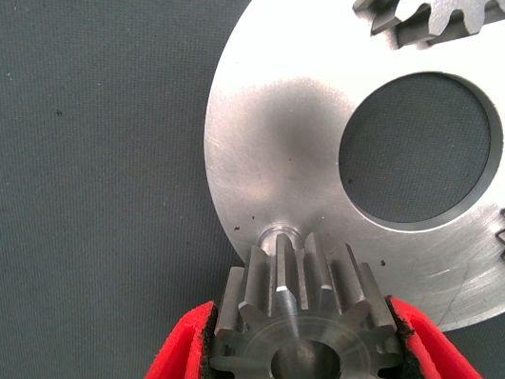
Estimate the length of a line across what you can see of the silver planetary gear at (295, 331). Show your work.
Actual size ≈ 4.0 cm
Edges: (217, 322), (398, 345)
Size in pixels = √((398 - 217)² + (345 - 322)²) = 182 px
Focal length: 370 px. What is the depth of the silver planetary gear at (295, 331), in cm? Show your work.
Distance = focal length · actual size / size in pixels = 370 · 4.0 / 182 = 8.1 cm
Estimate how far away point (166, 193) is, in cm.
13.1
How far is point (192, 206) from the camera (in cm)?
13.2
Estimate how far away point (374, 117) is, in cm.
11.6
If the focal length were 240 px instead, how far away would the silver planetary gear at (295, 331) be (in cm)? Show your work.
Distance = focal length · actual size / size in pixels = 240 · 4.0 / 182 = 5.3 cm
